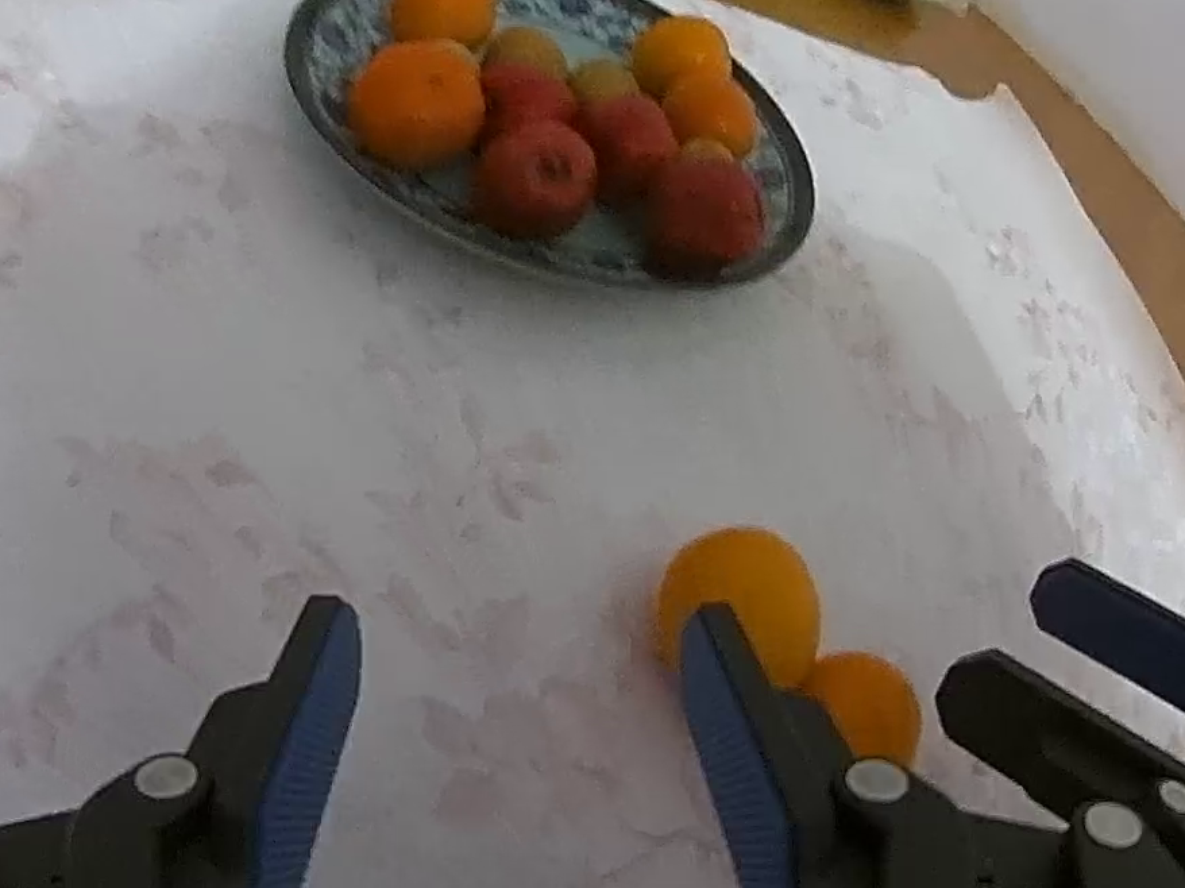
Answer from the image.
the orange at (416, 108)_width (m) = 0.04
which farther the orange at (416, 108) or the blue-patterned plate = blue-patterned plate
3D distance between the blue-patterned plate at (342, 23) and the orange at (416, 108) (m) = 0.07
